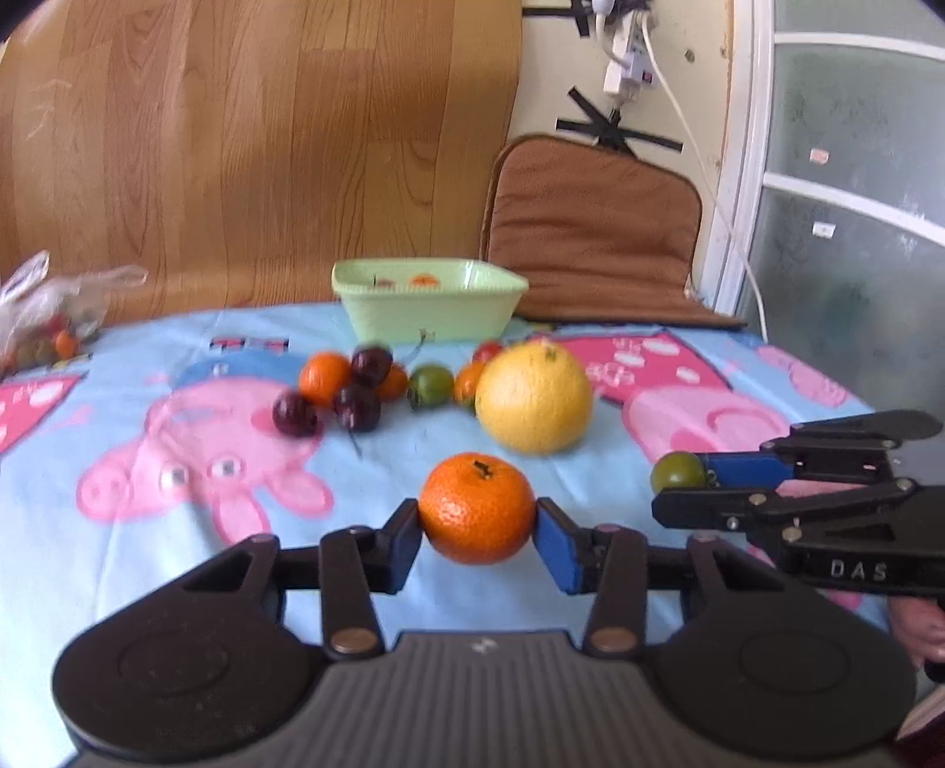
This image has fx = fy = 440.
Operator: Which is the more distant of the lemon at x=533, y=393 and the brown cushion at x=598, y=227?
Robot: brown cushion
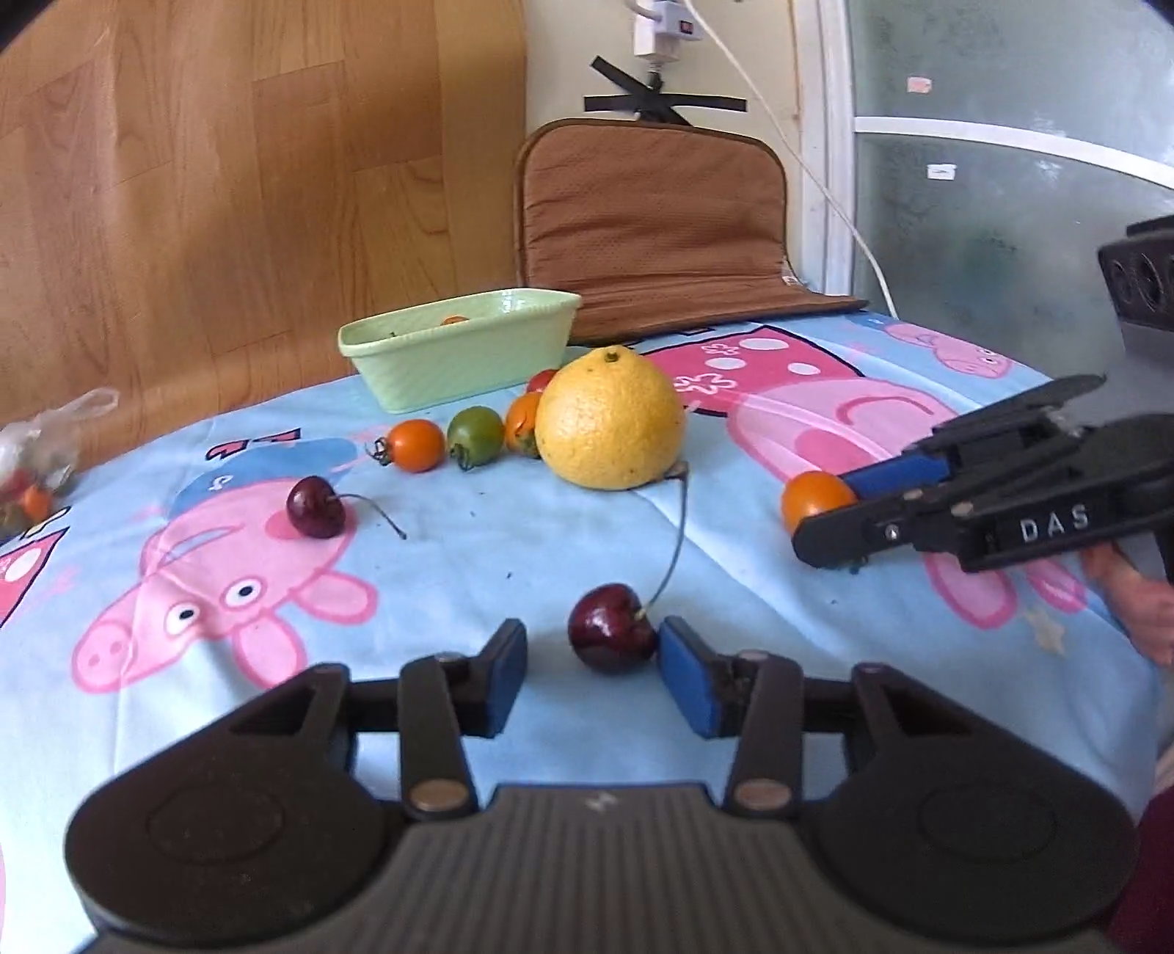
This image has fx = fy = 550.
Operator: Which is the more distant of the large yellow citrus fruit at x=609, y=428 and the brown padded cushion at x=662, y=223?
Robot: brown padded cushion
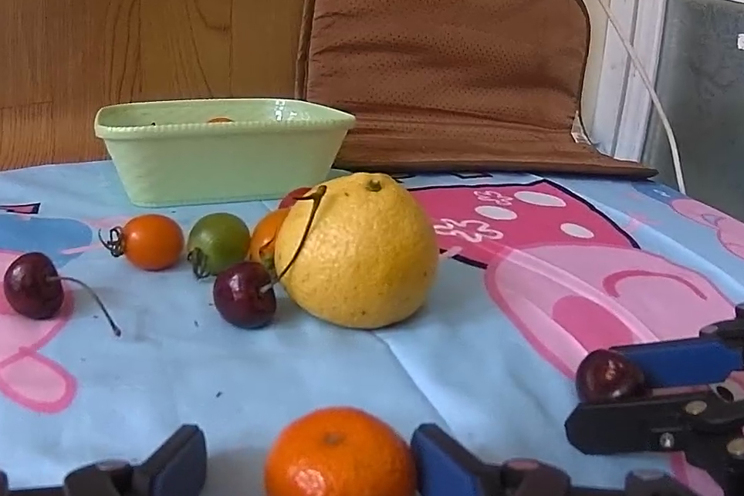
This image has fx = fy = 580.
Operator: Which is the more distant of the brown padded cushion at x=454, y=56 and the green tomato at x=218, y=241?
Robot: brown padded cushion
